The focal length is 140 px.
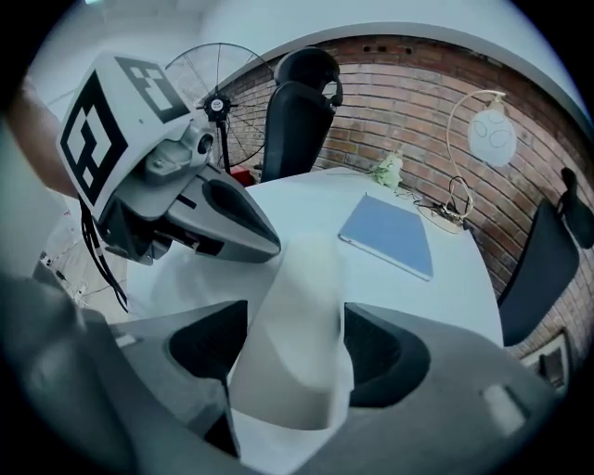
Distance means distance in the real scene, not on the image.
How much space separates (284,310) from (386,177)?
0.553m

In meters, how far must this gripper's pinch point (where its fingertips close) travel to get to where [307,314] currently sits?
0.027

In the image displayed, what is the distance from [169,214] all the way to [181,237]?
0.090 ft

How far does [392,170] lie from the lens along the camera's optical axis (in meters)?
0.430

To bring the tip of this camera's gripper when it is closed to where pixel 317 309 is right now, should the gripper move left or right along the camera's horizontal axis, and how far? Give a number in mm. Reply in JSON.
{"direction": "right", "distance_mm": 27}

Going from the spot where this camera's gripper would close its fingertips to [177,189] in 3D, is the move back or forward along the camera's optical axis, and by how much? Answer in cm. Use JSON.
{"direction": "back", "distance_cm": 3.3}

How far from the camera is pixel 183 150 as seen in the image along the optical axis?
2.96 inches

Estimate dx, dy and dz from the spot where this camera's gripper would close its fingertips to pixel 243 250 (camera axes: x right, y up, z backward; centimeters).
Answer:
(-3.6, 4.1, -0.5)

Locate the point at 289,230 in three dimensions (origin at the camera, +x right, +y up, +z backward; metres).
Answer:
(-0.011, 0.008, -0.210)

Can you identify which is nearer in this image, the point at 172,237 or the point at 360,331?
the point at 360,331

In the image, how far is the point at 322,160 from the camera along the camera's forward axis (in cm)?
76.4

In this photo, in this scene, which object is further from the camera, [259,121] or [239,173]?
[239,173]

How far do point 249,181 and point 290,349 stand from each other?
1.462 m

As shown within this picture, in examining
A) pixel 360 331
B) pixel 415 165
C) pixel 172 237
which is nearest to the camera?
pixel 360 331

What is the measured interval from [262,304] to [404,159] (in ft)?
2.402

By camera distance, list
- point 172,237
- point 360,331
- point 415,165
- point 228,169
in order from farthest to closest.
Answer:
point 228,169 > point 415,165 > point 172,237 > point 360,331

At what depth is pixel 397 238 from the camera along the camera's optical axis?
203mm

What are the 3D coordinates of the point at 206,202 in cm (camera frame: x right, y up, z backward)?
(-6.5, 2.4, -9.0)

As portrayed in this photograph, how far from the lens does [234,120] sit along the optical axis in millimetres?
1187

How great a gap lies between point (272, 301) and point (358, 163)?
29.29 inches

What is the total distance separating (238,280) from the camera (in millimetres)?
139

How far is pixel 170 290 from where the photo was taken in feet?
0.381

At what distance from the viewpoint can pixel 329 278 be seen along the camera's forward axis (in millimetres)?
149

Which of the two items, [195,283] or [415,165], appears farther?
[415,165]

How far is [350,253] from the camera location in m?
0.181

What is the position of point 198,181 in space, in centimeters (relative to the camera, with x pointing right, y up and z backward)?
(-7.6, 4.3, -9.3)

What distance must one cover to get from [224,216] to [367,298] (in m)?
0.155
